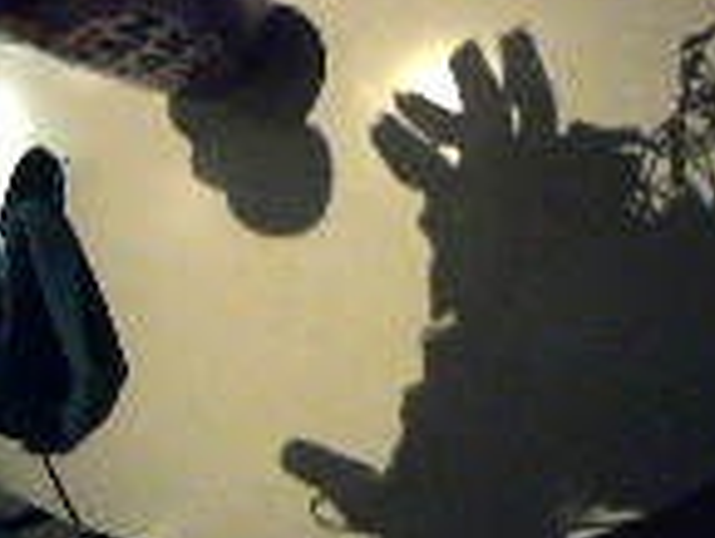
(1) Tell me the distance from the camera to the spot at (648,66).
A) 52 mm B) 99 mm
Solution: B
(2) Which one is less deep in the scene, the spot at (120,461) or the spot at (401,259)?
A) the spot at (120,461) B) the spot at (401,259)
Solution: B
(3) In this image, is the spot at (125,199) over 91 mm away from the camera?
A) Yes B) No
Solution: A
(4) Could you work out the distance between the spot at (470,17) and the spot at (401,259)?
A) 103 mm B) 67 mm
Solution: A
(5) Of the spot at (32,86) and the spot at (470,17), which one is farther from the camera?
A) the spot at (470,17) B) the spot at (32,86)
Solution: B
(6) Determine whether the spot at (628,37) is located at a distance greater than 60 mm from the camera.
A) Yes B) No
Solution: A
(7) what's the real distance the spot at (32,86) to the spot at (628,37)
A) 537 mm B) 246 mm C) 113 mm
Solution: A
